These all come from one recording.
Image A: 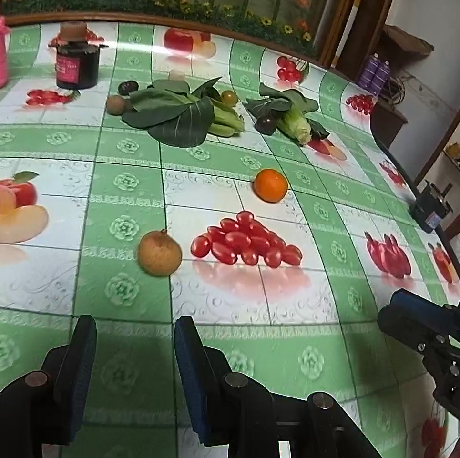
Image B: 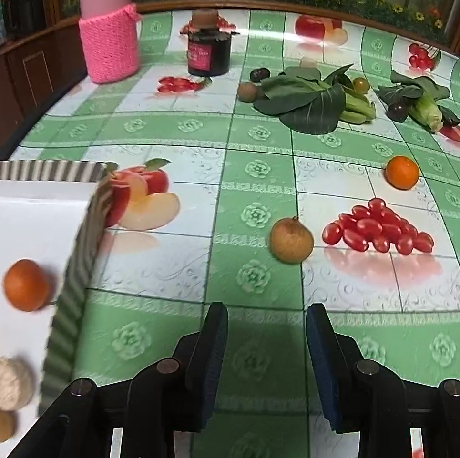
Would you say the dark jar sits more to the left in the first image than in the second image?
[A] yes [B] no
A
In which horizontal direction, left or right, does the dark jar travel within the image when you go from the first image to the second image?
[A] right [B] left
A
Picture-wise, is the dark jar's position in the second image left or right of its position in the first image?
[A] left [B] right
B
